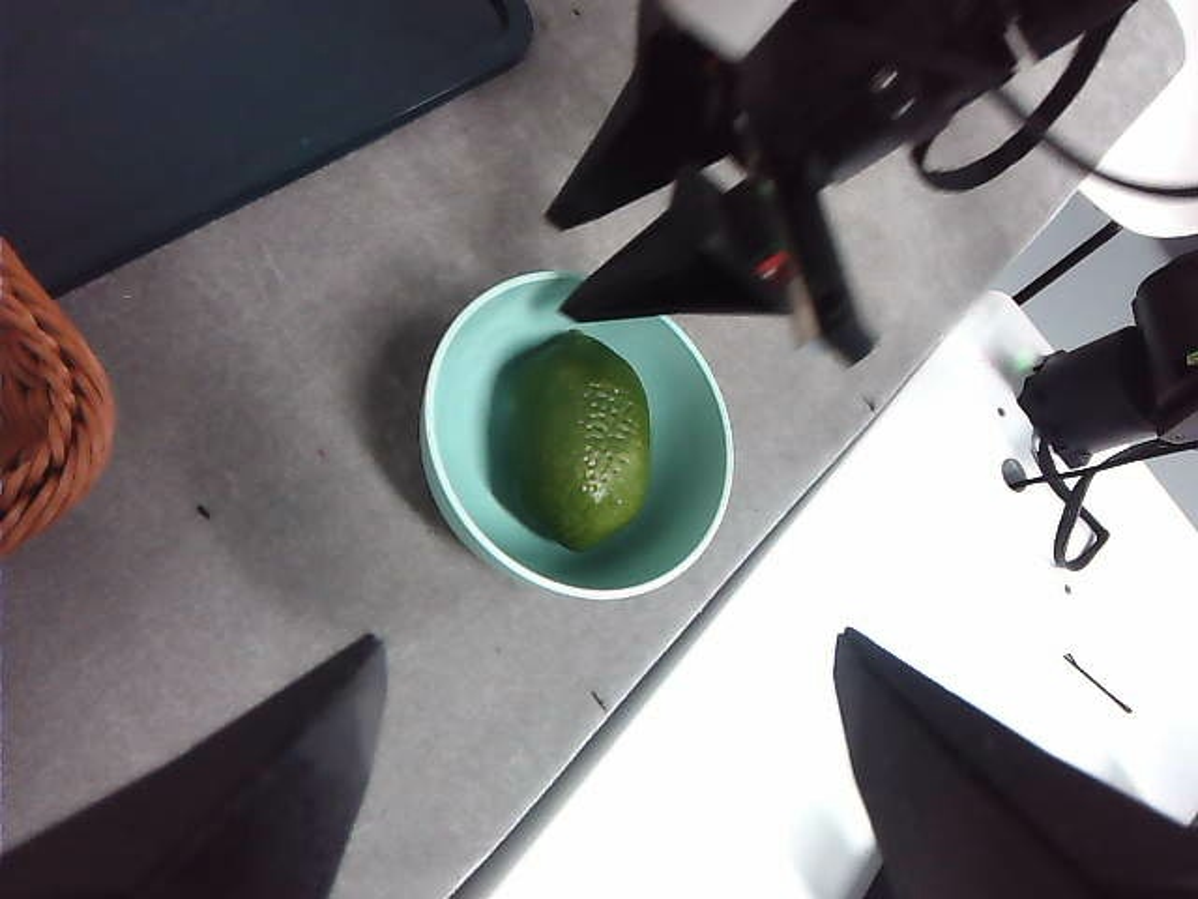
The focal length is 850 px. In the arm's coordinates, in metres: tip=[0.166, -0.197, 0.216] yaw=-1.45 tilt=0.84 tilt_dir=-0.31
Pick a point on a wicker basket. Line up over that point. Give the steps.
Wicker basket: pixel (57, 394)
Spot straight below the gripper: (371, 739)
Error right in the picture ≈ -0.099 m
Error up in the picture ≈ 0.078 m
Picture right, in the arm's axes = (cos(yaw), sin(yaw)) = (cos(-1.45), sin(-1.45)) = (0.121, -0.993)
Picture up, in the arm's axes = (-sin(yaw), cos(yaw)) = (0.993, 0.121)
Move = error right · picture right + error up · picture up = -0.099 · (0.121, -0.993) + 0.078 · (0.993, 0.121) = (0.065, 0.108) m
Goal = tip + move = (0.166, -0.197) + (0.065, 0.108) = (0.231, -0.089) m
Distance to move = √(0.065² + 0.108²) = 0.126 m
Lined up already (within 0.02 m)? 0.126 ≥ 0.02, so no
